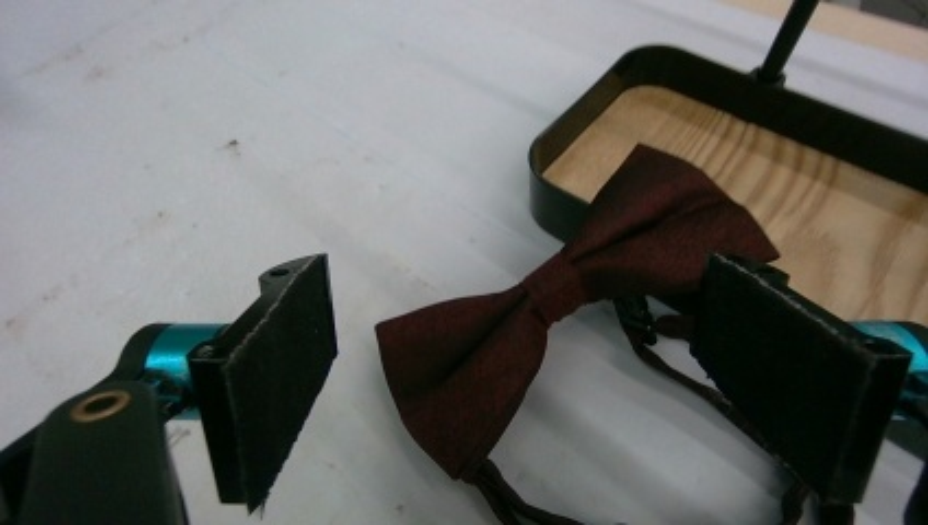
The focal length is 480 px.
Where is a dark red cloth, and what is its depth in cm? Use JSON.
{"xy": [462, 348], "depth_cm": 14.4}
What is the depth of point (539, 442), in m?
0.152
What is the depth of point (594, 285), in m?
0.139
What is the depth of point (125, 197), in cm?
22.8
